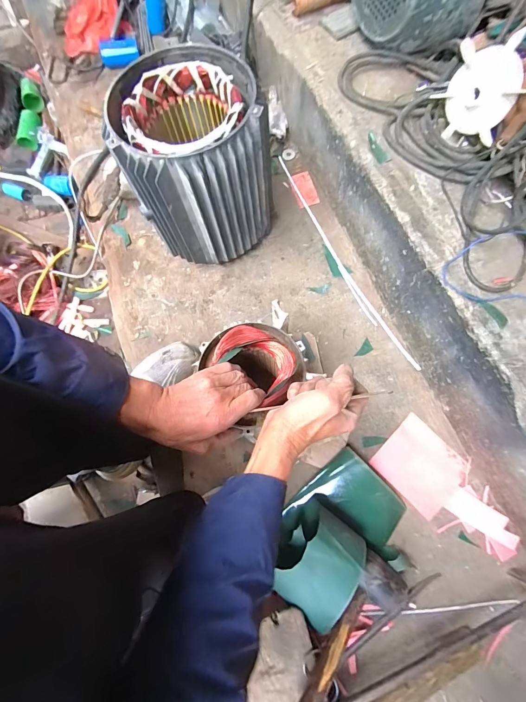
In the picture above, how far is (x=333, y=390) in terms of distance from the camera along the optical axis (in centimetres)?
33.8

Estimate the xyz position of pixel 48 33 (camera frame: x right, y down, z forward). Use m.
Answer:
(-0.646, -0.955, 0.976)

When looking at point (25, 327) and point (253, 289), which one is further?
point (253, 289)

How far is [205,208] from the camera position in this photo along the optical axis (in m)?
0.536

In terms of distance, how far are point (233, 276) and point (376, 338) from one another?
1.054 ft

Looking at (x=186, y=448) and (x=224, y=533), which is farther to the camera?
(x=186, y=448)

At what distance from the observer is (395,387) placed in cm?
60.7

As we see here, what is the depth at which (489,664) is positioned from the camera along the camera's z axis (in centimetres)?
47.5

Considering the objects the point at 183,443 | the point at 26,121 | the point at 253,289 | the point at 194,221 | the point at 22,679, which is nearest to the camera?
the point at 22,679

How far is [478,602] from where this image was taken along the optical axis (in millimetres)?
503

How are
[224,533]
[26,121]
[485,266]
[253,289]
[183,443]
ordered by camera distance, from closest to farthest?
[224,533], [183,443], [485,266], [253,289], [26,121]

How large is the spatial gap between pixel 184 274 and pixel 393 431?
525mm

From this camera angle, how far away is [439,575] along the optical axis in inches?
20.28

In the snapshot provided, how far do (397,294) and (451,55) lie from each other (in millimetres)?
414

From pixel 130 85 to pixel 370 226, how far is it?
0.457 metres

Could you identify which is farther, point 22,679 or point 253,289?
point 253,289

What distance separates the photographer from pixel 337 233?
711 millimetres

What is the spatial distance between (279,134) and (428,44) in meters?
0.329

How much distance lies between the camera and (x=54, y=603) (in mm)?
159

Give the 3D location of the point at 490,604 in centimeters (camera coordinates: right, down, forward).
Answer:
(35.3, 39.2, 50.2)

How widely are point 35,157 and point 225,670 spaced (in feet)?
4.409

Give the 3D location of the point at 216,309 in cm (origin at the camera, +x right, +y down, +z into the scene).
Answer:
(-9.6, -8.6, 67.1)

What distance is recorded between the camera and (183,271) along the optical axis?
70.8cm
